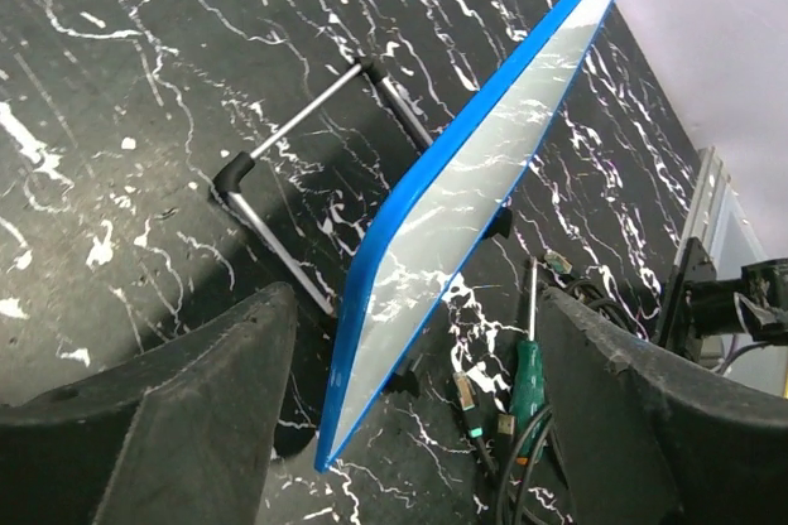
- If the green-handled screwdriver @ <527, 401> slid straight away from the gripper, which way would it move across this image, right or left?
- Right.
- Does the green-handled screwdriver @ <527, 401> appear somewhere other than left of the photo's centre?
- Yes.
